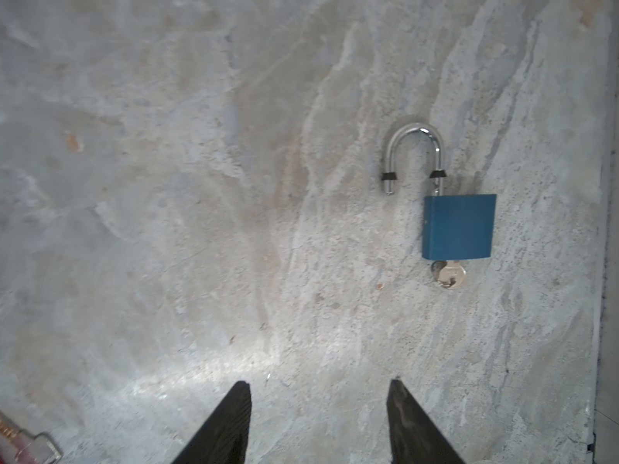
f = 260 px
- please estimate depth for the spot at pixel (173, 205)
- Roughly 15.9 cm.
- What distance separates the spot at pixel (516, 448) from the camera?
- Approximately 21.3 cm.
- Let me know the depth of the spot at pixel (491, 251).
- 18.7 cm from the camera.
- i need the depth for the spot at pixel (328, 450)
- About 19.2 cm from the camera.
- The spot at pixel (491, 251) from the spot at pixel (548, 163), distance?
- Straight line: 6.8 cm.
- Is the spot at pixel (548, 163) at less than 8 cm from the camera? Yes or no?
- no
